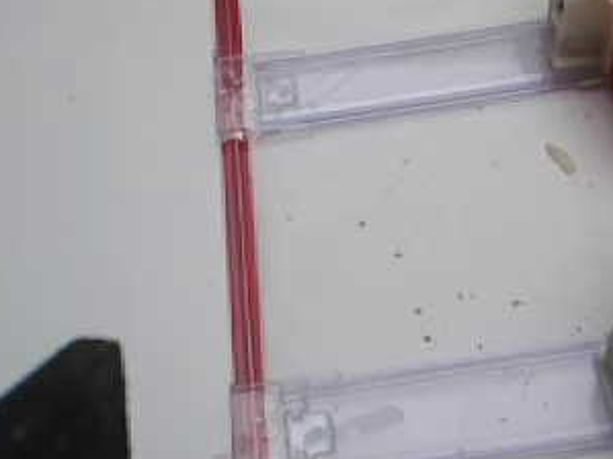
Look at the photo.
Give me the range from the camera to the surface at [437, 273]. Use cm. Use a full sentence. In this image, the depth of the surface at [437, 273] is roughly 35.5 cm.
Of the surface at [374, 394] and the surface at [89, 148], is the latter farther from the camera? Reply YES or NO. YES
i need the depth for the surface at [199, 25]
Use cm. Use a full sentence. In this image, the depth of the surface at [199, 25] is roughly 42.4 cm.
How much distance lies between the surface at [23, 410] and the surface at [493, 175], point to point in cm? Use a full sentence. In the real scene, the surface at [23, 410] and the surface at [493, 175] are separated by 29.1 cm, point to point.
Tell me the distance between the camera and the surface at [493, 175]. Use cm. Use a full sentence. The z-distance from the camera to the surface at [493, 175] is 37.0 cm.
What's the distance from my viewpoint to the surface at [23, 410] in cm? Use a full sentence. Seen from the camera, the surface at [23, 410] lies at a depth of 9.9 cm.
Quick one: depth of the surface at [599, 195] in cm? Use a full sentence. The surface at [599, 195] sits 36.0 cm from the camera.
